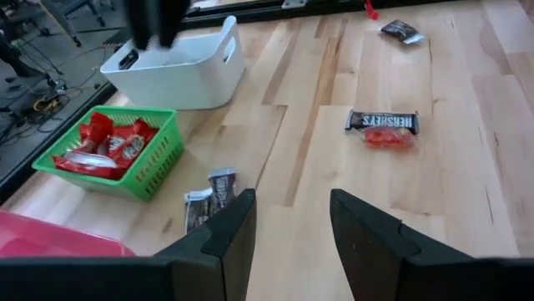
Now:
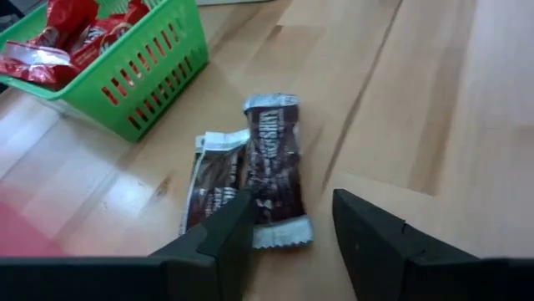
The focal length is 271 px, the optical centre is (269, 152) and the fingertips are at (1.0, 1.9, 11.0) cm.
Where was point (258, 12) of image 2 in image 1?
[210, 116]
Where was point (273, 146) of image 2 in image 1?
[224, 194]
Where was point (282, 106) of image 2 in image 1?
[227, 174]
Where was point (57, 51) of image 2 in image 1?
[103, 157]
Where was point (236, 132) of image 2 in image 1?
[205, 189]
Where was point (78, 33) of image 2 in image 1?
[102, 141]
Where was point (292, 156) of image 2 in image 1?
[232, 198]
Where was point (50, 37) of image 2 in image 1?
[89, 146]
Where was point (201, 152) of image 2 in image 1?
[188, 202]
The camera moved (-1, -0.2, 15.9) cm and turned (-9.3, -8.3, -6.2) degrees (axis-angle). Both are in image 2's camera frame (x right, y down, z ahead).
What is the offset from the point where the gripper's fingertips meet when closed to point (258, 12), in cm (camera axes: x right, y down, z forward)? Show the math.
Match in image 1: (210, 116)
Lens distortion: small
Corrected for the turn = (210, 116) rotated by (9.3, 8.3, 6.2) degrees = (255, 67)
Disparity in y = 67 - 12 = 55 px
Pixels from centre = 67 - 152 = -85 px
Depth = (focal length × move down - pixels from centre × move ahead) / disparity = (271 × (-0.2) - (-85) × 15.9) / 55 = (-54.2 - (-1351.5)) / 55 = 1297.3 / 55 = 23.6 cm
Right of the camera = (x - centre x) × depth / focal length = (258 - 269) × 23.6 / 271 = -1.0 cm
Down from the camera = (y - centre y) × depth / focal length = (12 - 152) × 23.6 / 271 = -12.2 cm
Offset = (right, down, depth) - fingertips = (-1.0, -12.2, 23.6) - (1.0, 1.9, 11.0) = (-2.0, -14.1, 12.6) cm
Between the fingers? no
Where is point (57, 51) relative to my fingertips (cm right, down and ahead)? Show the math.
Match in image 1: (103, 157)
Lens distortion: small
Corrected for the turn = (103, 157) rotated by (9.3, 8.3, 6.2) degrees = (154, 99)
Disparity in x = 154 - 57 = 97 px
Pixels from centre = 154 - 269 = -115 px
Depth = (focal length × move right - pixels from centre × move ahead) / disparity = (271 × (-1) - (-115) × 15.9) / 97 = (-271 - (-1828.5)) / 97 = 1557.5 / 97 = 16.1 cm
Right of the camera ≈ -12.8 cm
Down from the camera ≈ -6.1 cm
Offset = (right, down, depth) - fingertips = (-12.8, -6.1, 16.1) - (1.0, 1.9, 11.0) = (-13.8, -8.0, 5.1) cm
Between the fingers? no
